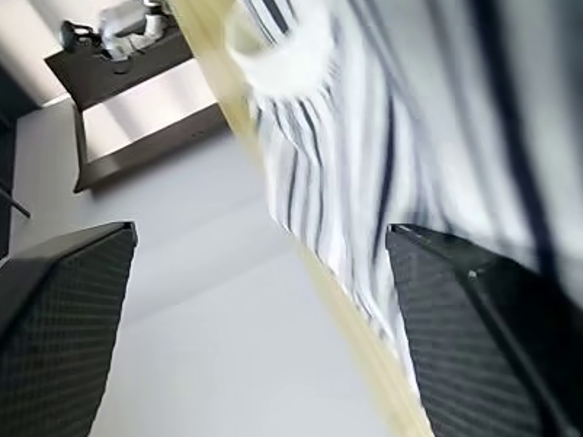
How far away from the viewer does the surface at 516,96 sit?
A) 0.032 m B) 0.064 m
B) 0.064 m

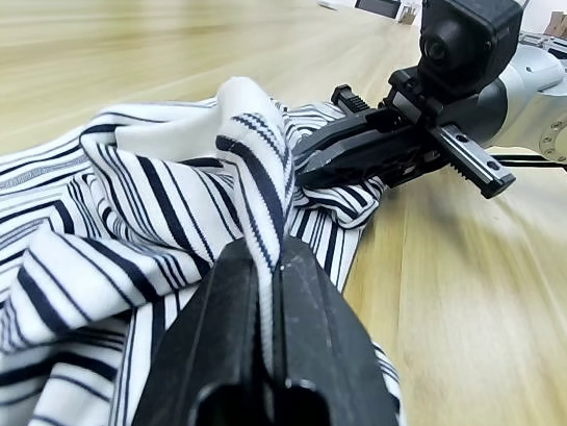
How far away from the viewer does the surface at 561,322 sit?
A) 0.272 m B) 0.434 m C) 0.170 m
C) 0.170 m

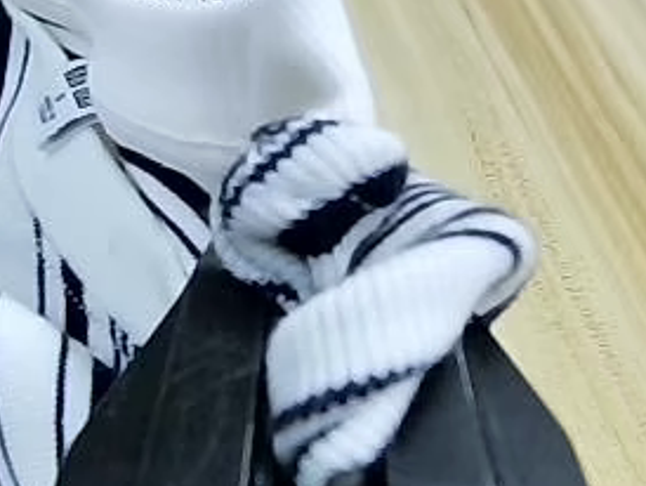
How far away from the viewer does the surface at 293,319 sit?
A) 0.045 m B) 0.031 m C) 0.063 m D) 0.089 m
C) 0.063 m

